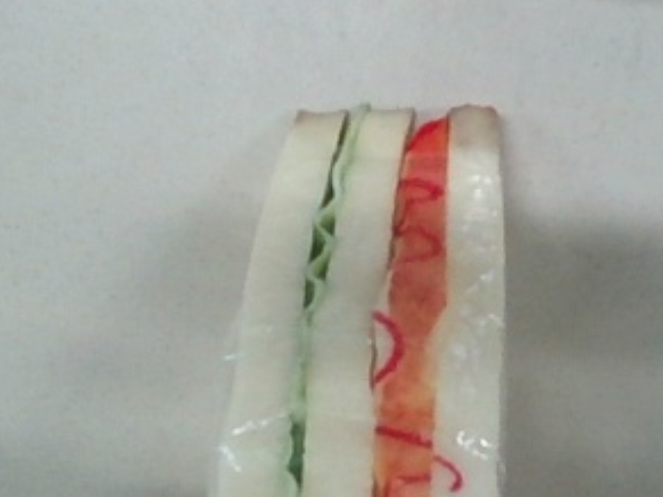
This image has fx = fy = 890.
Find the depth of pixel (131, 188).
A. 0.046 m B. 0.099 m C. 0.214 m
C.
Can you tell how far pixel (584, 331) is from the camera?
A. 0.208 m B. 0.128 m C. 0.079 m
A.
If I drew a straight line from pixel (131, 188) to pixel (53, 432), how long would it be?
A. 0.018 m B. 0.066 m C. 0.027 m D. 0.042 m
B.
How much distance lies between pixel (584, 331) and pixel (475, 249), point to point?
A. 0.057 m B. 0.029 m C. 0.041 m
A.
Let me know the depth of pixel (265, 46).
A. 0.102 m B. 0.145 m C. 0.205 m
C.
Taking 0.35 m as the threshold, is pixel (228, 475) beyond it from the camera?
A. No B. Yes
A.
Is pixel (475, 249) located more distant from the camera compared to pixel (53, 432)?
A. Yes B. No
B.
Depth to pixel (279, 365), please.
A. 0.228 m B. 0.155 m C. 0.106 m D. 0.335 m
B.
